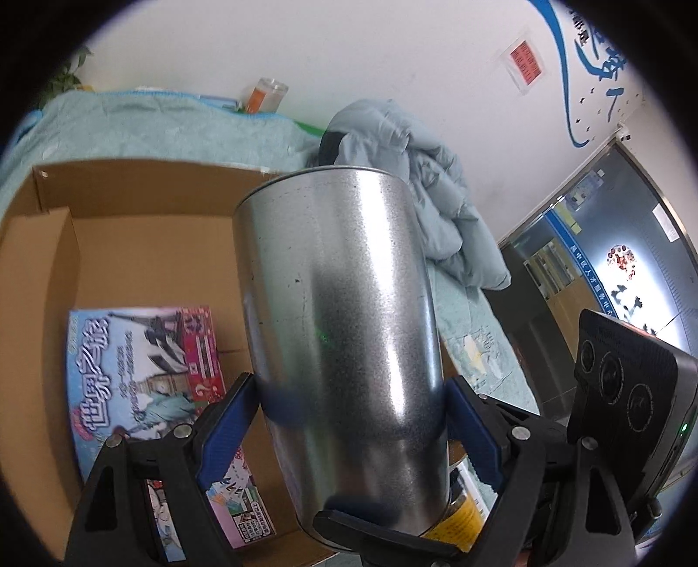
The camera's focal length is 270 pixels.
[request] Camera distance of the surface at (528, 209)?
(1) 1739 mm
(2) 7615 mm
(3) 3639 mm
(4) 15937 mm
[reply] (1) 1739 mm
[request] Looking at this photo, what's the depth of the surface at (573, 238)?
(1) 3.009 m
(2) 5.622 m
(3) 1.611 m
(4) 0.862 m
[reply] (3) 1.611 m
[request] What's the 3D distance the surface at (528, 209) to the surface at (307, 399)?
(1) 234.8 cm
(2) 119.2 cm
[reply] (1) 234.8 cm
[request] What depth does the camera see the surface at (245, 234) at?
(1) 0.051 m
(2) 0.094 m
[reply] (2) 0.094 m
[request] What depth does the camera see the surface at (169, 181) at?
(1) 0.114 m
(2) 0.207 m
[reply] (2) 0.207 m
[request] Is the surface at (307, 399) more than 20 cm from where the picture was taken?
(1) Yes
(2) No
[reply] (2) No
